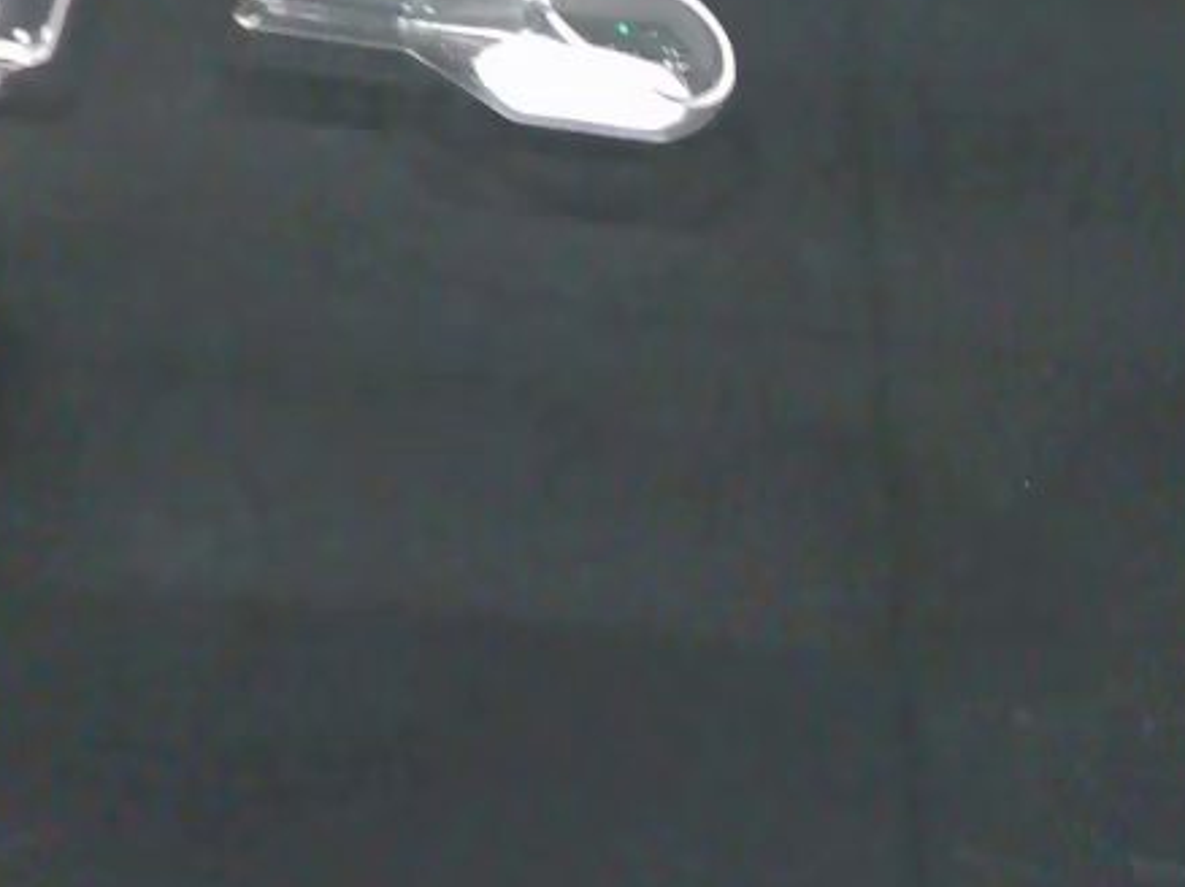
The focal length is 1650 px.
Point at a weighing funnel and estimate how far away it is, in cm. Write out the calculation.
Position in the image: (537, 58)
Edges: (241, 0), (734, 71)
Apparent span = sqrt((734 - 241)**2 + (71 - 0)**2) = 498 px
Physical span ~ 11.1 cm
Distance = focal length * physical span / apparent span = 1650 * 11.1 / 498 = 36.8 cm
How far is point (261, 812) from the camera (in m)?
0.280
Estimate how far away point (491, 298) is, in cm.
33.6
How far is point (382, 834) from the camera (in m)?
0.281
